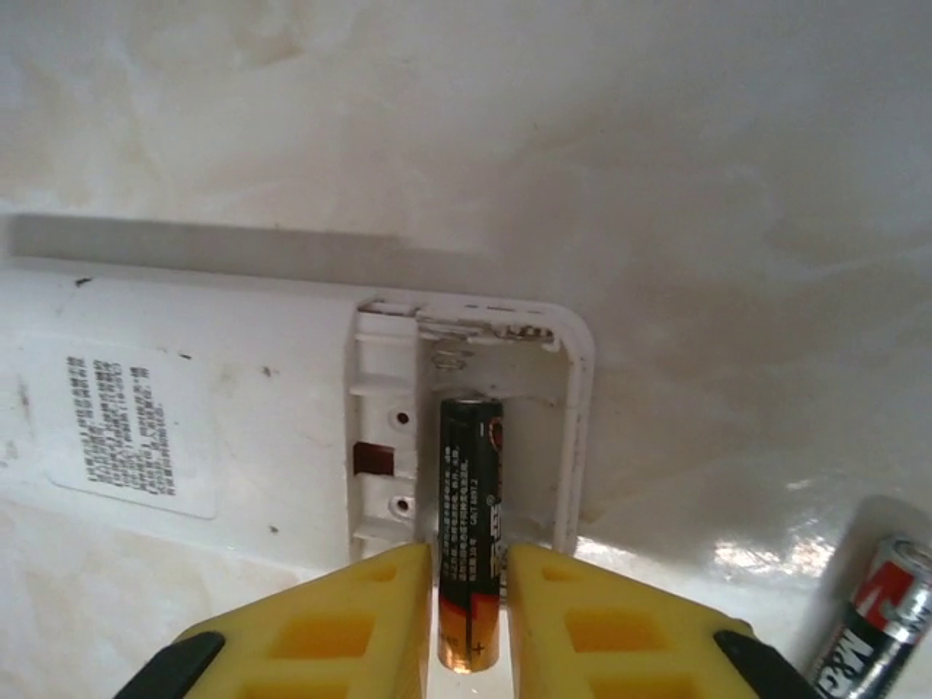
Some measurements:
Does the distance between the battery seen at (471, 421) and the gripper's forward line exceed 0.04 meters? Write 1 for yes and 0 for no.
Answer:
0
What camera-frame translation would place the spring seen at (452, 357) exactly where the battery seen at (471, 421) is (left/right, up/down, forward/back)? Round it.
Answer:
right: 0.00 meters, down: 0.01 meters, back: 0.01 meters
